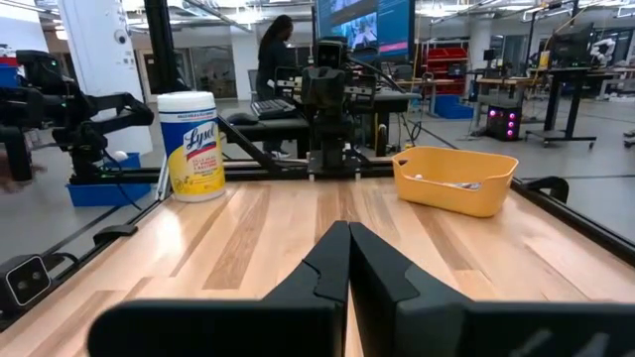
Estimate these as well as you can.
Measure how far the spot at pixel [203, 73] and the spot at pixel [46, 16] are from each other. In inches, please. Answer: I get 91.4in.
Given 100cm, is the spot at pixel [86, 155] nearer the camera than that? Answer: Yes
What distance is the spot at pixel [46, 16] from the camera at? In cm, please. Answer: The camera is 466.4cm from the spot at pixel [46, 16].
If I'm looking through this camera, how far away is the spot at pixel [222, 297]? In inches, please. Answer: It's about 14.6in away.
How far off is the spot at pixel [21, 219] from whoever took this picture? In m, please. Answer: The depth is 2.762m.
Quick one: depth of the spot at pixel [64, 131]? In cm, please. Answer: 73.0cm from the camera.
